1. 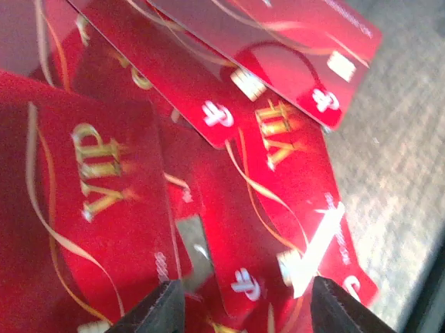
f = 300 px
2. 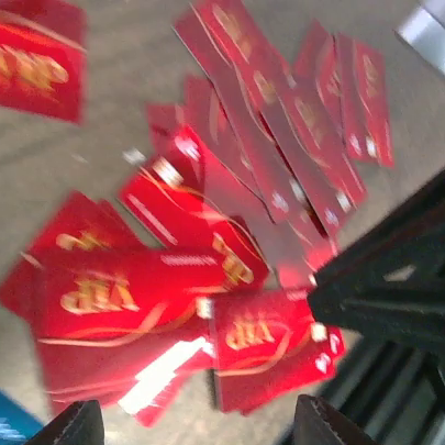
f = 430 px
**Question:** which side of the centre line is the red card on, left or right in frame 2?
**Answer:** right

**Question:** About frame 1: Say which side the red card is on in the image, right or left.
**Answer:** right

